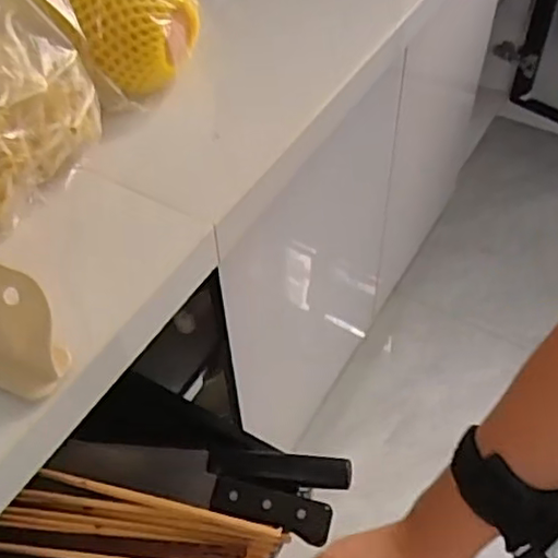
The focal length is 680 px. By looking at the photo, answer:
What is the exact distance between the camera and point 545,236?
1.549 meters

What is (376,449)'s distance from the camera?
48.77 inches

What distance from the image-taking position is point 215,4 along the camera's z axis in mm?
846

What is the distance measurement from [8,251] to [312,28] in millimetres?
606

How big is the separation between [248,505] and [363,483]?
2.254 ft

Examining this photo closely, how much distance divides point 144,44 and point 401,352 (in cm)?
100.4

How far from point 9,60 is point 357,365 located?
1.032 metres

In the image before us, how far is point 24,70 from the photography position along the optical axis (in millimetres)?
438

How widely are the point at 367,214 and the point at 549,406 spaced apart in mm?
1471

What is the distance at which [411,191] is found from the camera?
72.79 inches

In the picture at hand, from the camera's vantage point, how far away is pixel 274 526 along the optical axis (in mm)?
537

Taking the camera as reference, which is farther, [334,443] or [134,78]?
[334,443]

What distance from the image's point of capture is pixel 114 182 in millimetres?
499

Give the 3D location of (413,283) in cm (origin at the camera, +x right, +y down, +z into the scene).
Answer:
(30.0, 0.7, 149.9)

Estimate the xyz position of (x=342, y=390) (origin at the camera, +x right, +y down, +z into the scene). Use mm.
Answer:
(125, 215, 1323)

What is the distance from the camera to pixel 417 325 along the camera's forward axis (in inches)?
56.93

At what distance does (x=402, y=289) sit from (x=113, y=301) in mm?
1081

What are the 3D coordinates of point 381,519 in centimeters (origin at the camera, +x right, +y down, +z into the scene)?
(17.2, 39.8, 113.9)

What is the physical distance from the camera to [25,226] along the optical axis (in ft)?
1.545
